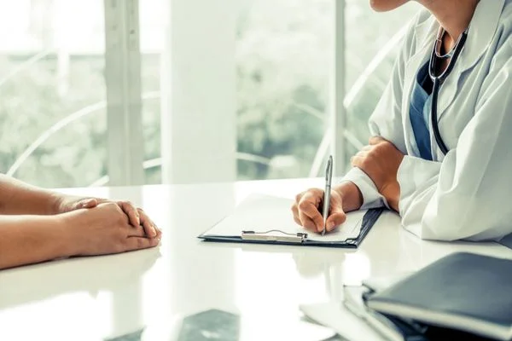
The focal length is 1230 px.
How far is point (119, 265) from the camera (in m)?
1.786
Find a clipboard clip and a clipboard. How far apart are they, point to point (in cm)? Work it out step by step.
Clipboard clip: at (274, 237), depth ≈ 190.2 cm
Clipboard: at (285, 227), depth ≈ 196.8 cm
Difference across the image ≈ 2.3 cm
Depth difference = 196.8 - 190.2 = 6.6 cm
Distance = √(difference across the image² + depth difference²) = √(2.3² + 6.6²) = 7.0 cm
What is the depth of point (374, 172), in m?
2.209
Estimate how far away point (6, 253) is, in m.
1.740
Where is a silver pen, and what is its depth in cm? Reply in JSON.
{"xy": [327, 191], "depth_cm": 199.5}
